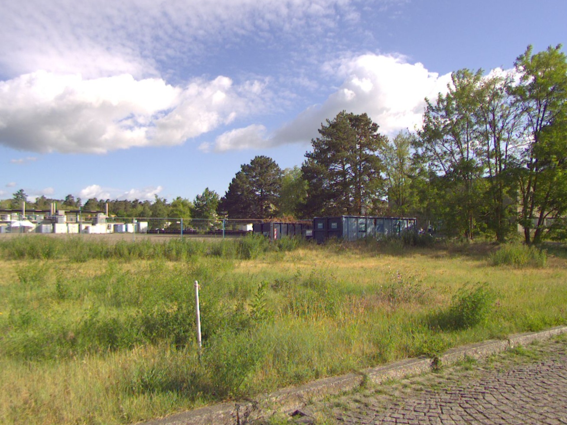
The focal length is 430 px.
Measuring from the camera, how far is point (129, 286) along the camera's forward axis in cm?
758

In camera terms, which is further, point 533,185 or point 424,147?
point 424,147

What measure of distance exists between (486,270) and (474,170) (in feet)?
53.0

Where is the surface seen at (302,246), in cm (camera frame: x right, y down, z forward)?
(88, 154, 2006)

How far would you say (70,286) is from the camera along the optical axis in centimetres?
799

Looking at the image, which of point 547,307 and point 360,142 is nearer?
point 547,307

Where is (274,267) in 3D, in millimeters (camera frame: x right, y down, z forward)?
(-273, 1550, 12452)

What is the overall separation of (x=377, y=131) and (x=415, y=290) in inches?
2564

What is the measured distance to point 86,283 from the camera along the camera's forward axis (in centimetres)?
823

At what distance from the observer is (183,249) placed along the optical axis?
16.1m

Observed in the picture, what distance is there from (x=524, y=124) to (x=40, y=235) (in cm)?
2508

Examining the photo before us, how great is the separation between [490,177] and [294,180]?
52751mm

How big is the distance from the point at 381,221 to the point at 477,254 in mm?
8117

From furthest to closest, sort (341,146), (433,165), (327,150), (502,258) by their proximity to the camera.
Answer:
(327,150) → (341,146) → (433,165) → (502,258)

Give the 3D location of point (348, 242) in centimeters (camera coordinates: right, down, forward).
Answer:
(320, 145, 2164)

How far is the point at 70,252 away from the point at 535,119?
22443 mm

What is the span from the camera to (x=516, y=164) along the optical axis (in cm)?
2158

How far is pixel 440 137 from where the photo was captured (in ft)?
80.7

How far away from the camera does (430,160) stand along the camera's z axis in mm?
25111

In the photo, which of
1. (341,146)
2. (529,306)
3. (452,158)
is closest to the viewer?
(529,306)

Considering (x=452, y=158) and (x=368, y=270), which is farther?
(x=452, y=158)

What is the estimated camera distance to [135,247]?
15495mm

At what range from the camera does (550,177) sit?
64.0 feet
